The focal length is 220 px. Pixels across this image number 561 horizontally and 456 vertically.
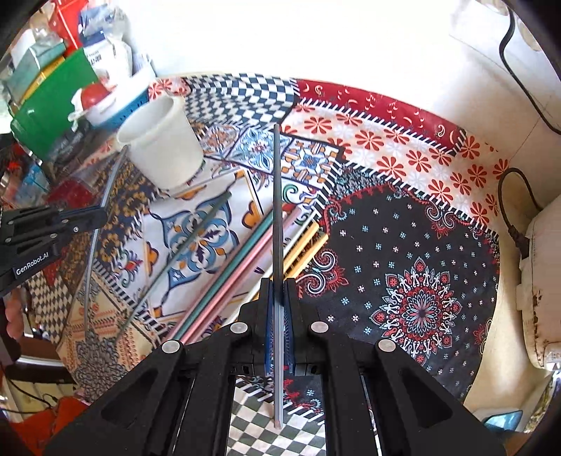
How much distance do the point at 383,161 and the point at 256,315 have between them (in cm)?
23.9

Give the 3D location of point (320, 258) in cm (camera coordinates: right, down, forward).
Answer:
(4.4, 2.5, 20.0)

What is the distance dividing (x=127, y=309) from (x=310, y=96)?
1.255 ft

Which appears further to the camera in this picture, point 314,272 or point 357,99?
point 357,99

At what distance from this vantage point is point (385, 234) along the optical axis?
20.0cm

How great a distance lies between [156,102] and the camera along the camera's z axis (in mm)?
204

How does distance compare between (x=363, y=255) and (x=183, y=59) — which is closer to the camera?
(x=363, y=255)

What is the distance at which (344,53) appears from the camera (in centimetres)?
19.9

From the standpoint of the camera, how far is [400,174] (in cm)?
22.5

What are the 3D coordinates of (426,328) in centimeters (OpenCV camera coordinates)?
(14.8, 9.4, 15.6)

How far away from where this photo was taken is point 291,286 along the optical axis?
0.359ft

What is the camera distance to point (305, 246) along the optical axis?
0.672ft

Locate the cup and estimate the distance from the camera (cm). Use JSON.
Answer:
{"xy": [161, 144], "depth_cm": 19.3}

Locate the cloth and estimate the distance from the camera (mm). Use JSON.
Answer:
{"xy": [403, 246], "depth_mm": 193}

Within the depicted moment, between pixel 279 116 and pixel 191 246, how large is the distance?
21.9 centimetres

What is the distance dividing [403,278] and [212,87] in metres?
0.44

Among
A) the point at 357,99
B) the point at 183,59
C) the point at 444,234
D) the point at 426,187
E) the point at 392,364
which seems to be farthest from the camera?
the point at 183,59

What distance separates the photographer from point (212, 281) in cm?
20.1

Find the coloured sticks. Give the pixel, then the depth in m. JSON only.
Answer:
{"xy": [245, 260], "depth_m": 0.204}

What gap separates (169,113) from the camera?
0.591 ft
